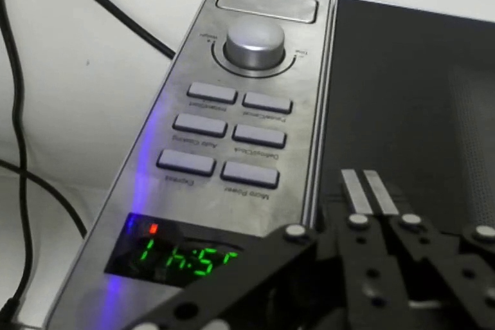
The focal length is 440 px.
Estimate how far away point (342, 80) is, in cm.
23.0
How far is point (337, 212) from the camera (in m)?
0.135
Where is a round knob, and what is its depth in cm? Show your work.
Pixel: (254, 44)
Edges: (225, 43), (283, 43)
Apparent size = 283 - 225 = 58 px
Real size ≈ 3.0 cm
Distance = focal length * real size / apparent size = 440 * 3.0 / 58 = 22.8 cm
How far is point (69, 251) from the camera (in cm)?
47.5
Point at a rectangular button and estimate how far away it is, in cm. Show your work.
Pixel: (240, 173)
Edges: (222, 169), (277, 179)
Apparent size = sqrt((277 - 222)^2 + (179 - 169)^2) = 56 px
Real size ≈ 2.3 cm
Distance = focal length * real size / apparent size = 440 * 2.3 / 56 = 18.1 cm
